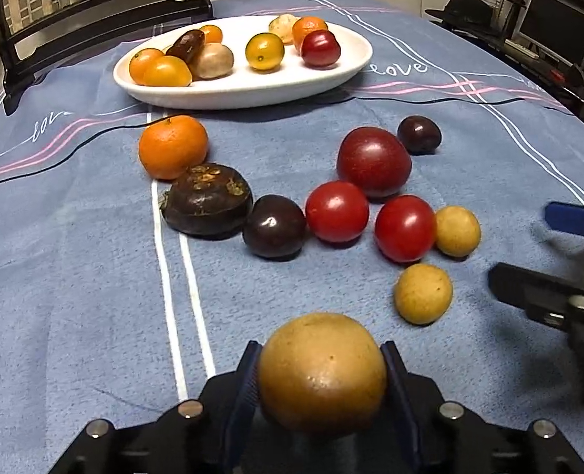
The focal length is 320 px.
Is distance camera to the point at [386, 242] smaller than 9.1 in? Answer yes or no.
yes
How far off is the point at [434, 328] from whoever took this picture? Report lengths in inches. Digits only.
5.1
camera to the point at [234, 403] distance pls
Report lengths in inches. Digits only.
3.1
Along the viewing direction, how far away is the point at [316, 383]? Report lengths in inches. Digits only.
3.5
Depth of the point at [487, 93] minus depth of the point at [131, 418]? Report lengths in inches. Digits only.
7.1
